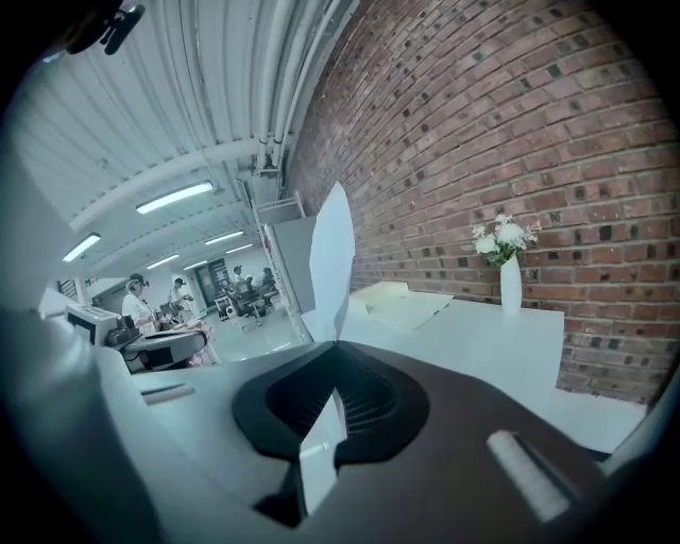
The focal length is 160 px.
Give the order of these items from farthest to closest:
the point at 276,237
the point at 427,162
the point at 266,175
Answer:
the point at 266,175, the point at 276,237, the point at 427,162

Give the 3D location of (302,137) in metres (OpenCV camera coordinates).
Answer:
(-0.426, -1.483, 1.513)

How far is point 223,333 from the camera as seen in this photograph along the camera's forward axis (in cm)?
333.5

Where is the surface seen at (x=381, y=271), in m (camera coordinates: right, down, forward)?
(0.302, 0.027, 1.126)

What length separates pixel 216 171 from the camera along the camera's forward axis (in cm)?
203.5

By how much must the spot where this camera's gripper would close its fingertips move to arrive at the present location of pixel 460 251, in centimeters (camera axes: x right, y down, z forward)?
(52.0, -12.3, 48.1)

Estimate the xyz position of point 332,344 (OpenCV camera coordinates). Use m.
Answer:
(-0.005, 0.054, 0.106)

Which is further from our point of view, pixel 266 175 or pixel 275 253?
pixel 266 175

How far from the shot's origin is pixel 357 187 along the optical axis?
1048mm

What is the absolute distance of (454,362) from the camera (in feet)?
1.14

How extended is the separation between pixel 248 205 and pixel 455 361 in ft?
12.77

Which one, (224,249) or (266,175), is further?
(224,249)

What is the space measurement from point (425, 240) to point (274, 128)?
2.05 metres

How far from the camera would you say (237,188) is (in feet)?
9.06

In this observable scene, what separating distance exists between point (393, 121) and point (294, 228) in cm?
114.1

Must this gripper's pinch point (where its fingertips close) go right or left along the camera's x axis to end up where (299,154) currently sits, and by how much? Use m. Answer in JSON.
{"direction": "left", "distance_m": 0.501}

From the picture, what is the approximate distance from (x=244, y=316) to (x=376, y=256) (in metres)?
4.38

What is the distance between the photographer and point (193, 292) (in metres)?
3.59

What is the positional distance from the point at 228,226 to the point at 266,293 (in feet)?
6.90

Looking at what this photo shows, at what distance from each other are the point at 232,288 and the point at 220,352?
1.79 metres

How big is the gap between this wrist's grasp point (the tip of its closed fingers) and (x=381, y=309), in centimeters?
78.4

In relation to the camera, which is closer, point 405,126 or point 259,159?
point 405,126

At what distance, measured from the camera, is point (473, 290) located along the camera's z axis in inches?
22.74

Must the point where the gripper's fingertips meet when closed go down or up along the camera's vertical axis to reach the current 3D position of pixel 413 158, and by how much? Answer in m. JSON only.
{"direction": "up", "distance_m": 0.553}

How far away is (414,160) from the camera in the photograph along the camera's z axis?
24.33 inches

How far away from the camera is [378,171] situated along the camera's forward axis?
32.66 inches

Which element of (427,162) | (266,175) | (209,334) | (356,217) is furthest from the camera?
(266,175)
